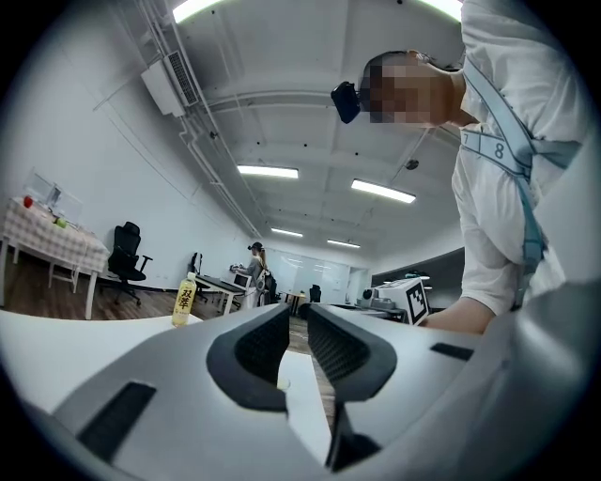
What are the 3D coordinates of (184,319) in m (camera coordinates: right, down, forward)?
(-0.431, 0.310, 0.399)

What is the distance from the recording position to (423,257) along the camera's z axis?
9.636 ft

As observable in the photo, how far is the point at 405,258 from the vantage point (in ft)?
12.200

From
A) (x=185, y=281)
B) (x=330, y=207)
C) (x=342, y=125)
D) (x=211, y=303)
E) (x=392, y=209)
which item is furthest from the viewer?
(x=330, y=207)

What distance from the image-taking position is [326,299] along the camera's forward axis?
5.086 metres

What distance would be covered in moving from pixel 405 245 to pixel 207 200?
19.278 ft

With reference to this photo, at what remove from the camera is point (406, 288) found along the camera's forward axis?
0.174m

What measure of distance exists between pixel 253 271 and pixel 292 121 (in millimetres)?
2775

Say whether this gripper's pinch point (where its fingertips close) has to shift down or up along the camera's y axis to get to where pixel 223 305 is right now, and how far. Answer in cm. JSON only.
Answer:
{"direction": "down", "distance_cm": 174.0}

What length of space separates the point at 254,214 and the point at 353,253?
4.348 meters

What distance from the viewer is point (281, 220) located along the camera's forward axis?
5996 millimetres

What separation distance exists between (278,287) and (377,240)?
14.732 feet

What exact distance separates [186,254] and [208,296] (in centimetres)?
143.0

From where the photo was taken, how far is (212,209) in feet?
11.759

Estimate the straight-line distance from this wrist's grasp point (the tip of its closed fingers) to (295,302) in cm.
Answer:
536.7

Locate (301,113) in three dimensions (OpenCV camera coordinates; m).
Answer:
(0.037, -2.126, 1.972)

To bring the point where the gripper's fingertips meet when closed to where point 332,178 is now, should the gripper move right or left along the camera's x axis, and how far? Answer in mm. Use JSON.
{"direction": "right", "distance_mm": 815}

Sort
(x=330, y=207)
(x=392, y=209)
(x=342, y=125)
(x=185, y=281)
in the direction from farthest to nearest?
(x=330, y=207)
(x=392, y=209)
(x=342, y=125)
(x=185, y=281)

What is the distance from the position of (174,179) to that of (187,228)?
1156 millimetres

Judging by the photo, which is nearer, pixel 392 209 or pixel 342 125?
pixel 342 125

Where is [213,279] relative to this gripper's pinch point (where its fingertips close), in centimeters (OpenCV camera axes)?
(-151.7, 68.9, 210.2)

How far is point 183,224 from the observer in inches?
106.31

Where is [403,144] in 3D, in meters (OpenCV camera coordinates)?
(1.876, -1.689, 1.957)

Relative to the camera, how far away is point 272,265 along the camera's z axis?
5499mm

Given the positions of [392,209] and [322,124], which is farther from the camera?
[392,209]

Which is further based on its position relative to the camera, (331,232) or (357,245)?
(331,232)

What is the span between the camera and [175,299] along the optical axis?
7.353 ft
